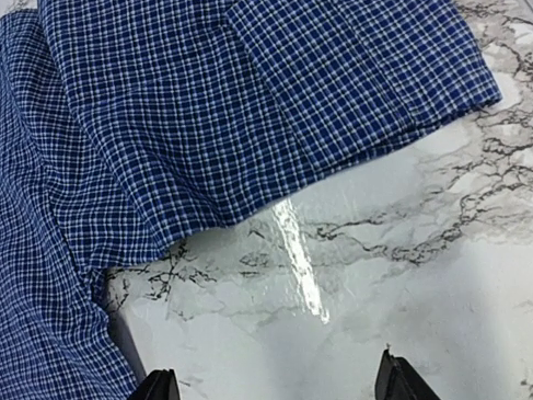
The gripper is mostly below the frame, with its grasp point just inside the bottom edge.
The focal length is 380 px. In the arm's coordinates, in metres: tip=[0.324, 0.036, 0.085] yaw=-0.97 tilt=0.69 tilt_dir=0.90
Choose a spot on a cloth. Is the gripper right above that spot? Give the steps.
Cloth: pixel (187, 80)
Where the gripper would land: (307, 340)
Error right in the picture ≈ -0.055 m
Error up in the picture ≈ 0.131 m
Picture right, in the arm's axes = (cos(yaw), sin(yaw)) = (cos(-0.97), sin(-0.97)) = (0.565, -0.825)
Picture up, in the arm's axes = (-sin(yaw), cos(yaw)) = (0.825, 0.565)
Move = error right × picture right + error up × picture up = -0.055 × (0.565, -0.825) + 0.131 × (0.825, 0.565) = (0.077, 0.119) m
New position = tip + move = (0.324, 0.036) + (0.077, 0.119) = (0.401, 0.155) m
Length of the move = √(0.077² + 0.119²) = 0.142 m
Lined up (within 0.02 m)? 0.142 ≥ 0.02, so no
